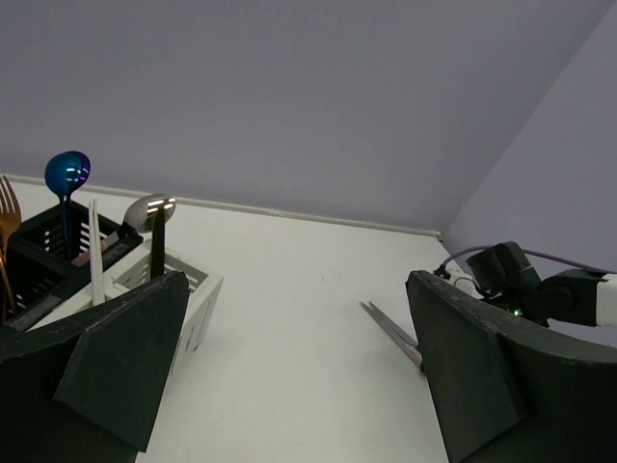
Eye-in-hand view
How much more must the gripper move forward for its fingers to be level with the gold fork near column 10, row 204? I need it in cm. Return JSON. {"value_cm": 18.3}
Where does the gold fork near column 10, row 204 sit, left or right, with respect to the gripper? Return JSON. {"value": "left"}
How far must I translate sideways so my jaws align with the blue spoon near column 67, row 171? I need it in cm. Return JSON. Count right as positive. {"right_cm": -28.0}
